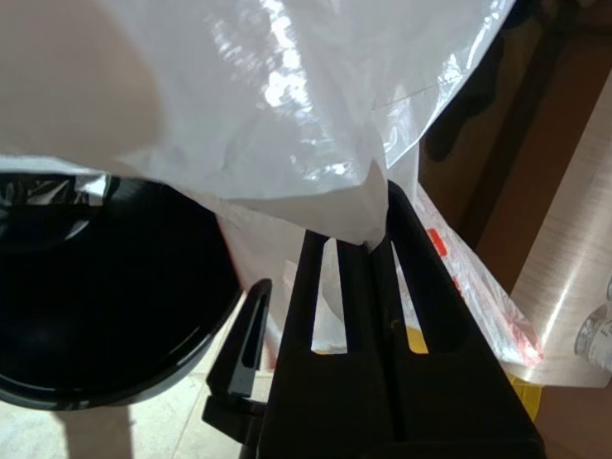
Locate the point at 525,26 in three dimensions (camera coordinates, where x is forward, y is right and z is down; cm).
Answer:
(109.0, 45.0, -41.7)

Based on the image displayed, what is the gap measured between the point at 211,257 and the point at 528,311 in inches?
16.79

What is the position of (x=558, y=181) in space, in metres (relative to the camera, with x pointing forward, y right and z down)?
(1.054, 0.497, -0.095)

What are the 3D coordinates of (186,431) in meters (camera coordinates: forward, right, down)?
(0.878, -0.193, 0.325)

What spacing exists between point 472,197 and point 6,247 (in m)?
0.894

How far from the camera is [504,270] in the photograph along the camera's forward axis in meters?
1.085

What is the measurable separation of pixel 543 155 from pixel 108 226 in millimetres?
861

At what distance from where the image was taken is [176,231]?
0.561 m

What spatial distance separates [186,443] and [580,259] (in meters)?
0.660

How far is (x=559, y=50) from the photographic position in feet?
3.663

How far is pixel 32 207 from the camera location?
23.60 inches

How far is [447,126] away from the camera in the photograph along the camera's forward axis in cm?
101.8

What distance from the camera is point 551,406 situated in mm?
985

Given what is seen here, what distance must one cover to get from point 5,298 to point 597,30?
1138 millimetres

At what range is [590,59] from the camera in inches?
42.00

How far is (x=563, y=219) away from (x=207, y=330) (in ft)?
1.587

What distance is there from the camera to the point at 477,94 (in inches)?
38.22

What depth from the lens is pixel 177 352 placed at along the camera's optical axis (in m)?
0.482
